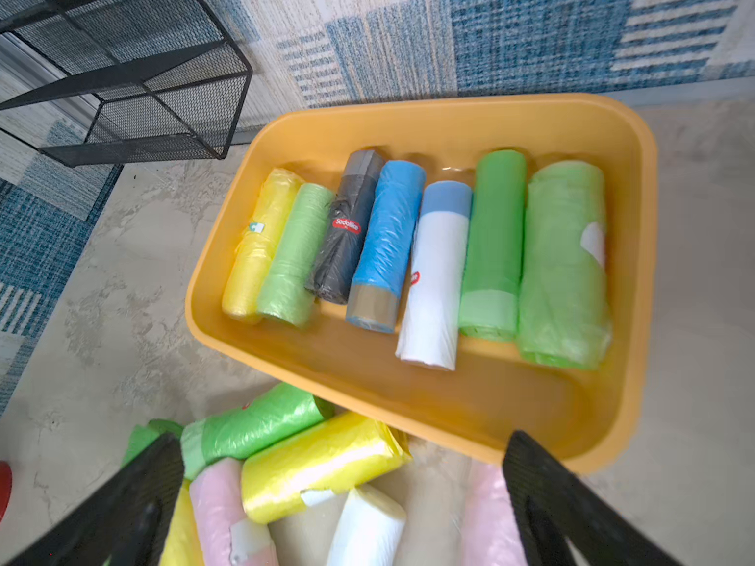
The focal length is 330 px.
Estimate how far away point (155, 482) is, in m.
0.08
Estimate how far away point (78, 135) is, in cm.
61.2
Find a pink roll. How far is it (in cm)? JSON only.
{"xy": [234, 538], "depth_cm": 25.4}
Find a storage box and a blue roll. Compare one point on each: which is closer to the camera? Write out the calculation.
Storage box: at (577, 410), depth ≈ 22.5 cm
Blue roll: at (378, 277), depth ≈ 28.2 cm
Compare the depths: 22.5 < 28.2
Answer: storage box
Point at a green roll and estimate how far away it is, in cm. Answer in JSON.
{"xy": [564, 336], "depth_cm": 20.6}
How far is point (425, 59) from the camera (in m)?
0.36
